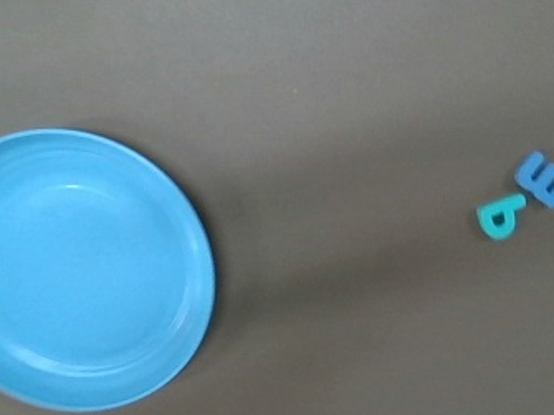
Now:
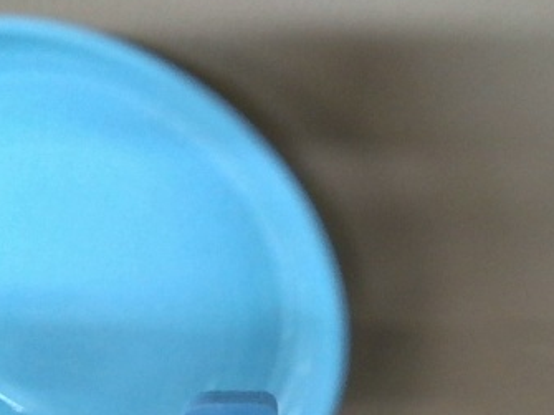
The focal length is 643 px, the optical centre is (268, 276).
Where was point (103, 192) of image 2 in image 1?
[71, 204]
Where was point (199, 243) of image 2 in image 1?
[124, 212]
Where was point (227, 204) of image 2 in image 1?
[129, 187]
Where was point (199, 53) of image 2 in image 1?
[93, 125]
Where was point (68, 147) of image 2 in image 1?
[49, 188]
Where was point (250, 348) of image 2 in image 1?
[167, 256]
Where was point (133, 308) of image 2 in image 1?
[104, 258]
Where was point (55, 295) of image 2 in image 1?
[65, 266]
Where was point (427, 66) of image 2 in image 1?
[191, 95]
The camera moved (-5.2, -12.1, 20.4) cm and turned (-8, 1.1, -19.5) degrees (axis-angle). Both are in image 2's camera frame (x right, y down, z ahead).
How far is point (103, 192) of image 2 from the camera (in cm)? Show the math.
Match in image 1: (71, 204)
Lens distortion: small
Without the rotation = (71, 204) rotated by (8, -1.1, 19.5) degrees = (103, 45)
Disparity in y = 45 - 192 = -147 px
Pixels from centre = 45 - 276 = -231 px
Depth = (focal length · move down - pixels from centre · move ahead) / disparity = (643 · (-12.1) - (-231) · 20.4) / (-147) = (-7780.3 - (-4712.4)) / (-147) = -3067.9 / (-147) = 20.9 cm
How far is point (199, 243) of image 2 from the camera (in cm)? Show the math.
Match in image 1: (124, 212)
Lens distortion: small
Without the rotation = (124, 212) rotated by (8, -1.1, 19.5) degrees = (153, 72)
Disparity in y = 72 - 243 = -171 px
Pixels from centre = 72 - 276 = -204 px
Depth = (focal length · move down - pixels from centre · move ahead) / disparity = (643 · (-12.1) - (-204) · 20.4) / (-171) = (-7780.3 - (-4161.6)) / (-171) = -3618.7 / (-171) = 21.2 cm
